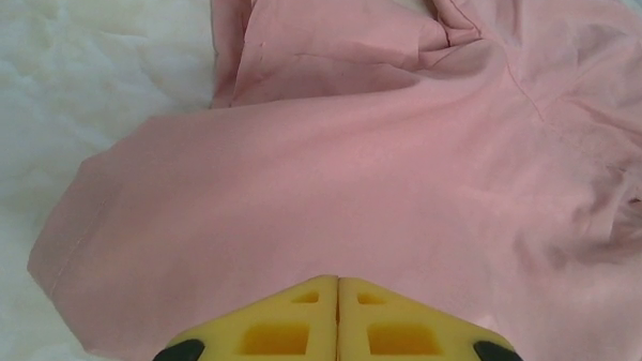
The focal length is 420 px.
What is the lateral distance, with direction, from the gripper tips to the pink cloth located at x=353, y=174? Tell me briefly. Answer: From here, 0.8 centimetres right.
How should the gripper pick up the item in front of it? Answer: Pinch a fold and lift gently.
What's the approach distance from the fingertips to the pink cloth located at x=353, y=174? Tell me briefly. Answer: 12.8 centimetres forward.
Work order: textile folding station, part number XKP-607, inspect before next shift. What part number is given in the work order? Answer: XKP-607
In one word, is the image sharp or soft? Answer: Soft
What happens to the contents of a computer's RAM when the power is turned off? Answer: They are normally lost, because RAM needs power to hold data.
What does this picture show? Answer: A crumpled pink garment or piece of fabric lies on a pale, whitish surface, with yellow gripper fingers at the bottom edge.
